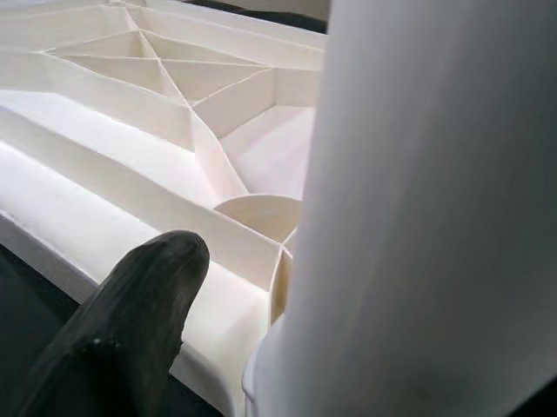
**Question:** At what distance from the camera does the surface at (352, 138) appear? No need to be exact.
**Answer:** 7 centimeters

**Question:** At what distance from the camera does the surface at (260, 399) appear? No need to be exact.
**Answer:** 7 centimeters

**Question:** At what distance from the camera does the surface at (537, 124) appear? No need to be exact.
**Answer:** 4 centimeters

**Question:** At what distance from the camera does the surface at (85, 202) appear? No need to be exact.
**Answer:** 17 centimeters

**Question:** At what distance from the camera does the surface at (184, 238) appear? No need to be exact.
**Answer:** 9 centimeters

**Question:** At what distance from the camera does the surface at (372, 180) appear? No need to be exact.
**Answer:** 7 centimeters

